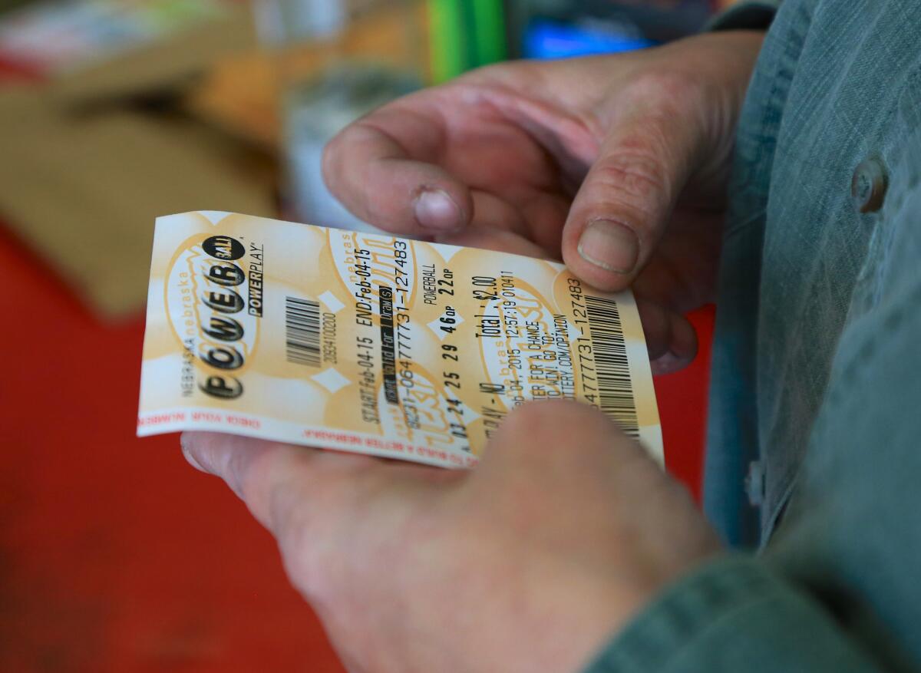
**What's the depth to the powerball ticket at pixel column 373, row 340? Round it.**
Its depth is about 33 cm.

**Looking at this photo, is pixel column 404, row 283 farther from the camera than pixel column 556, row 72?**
No

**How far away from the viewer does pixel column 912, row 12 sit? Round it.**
Looks like 32 cm.

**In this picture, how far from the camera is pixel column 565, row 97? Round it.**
Roughly 44 cm from the viewpoint.

